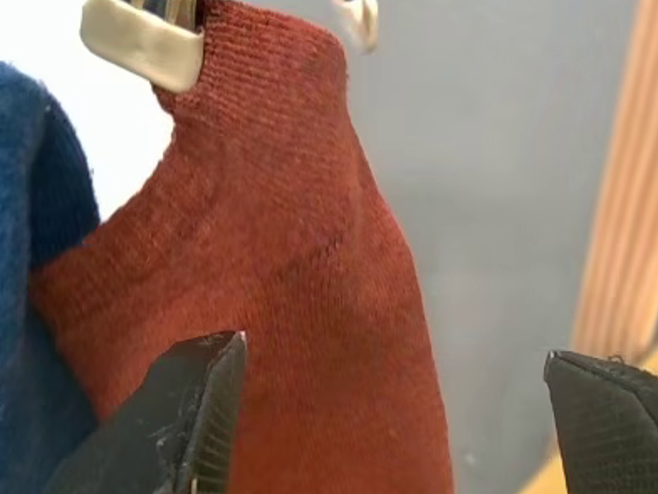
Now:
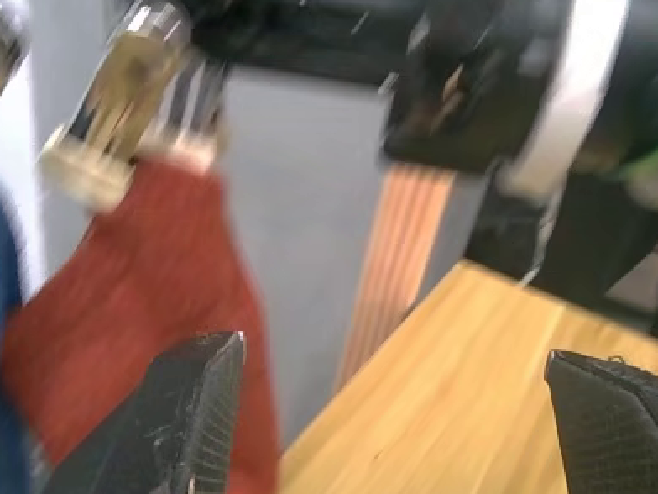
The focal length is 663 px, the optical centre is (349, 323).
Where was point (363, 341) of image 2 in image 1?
hidden
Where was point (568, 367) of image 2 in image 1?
on the gripper
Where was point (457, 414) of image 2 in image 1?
out of view
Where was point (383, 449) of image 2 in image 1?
out of view
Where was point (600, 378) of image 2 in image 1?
on the gripper
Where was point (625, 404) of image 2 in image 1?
on the gripper
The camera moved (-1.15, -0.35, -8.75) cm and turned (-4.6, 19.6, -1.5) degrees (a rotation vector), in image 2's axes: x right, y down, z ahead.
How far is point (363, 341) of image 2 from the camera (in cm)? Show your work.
In image 1: hidden, so can't triangulate
Depth by eye: about 47.0 cm
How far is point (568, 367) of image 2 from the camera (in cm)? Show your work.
In image 1: it moves with the camera, so can't triangulate
Depth by eye: about 9.8 cm
